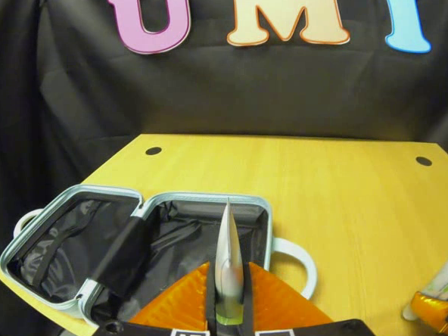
### What's the length of the vector from the wooden worktop at (325, 188) to point (51, 276)? Reply in plain English.
The distance from the wooden worktop at (325, 188) to point (51, 276) is 0.594 metres.

### What depth does the camera see the wooden worktop at (325, 188) at? Reply in plain English.
The distance between the lens and the wooden worktop at (325, 188) is 0.511 metres.

### Estimate the distance that separates point (315, 18) and point (297, 202). Reply in plain English.
As the crow flies, point (315, 18) to point (297, 202) is 0.541 metres.

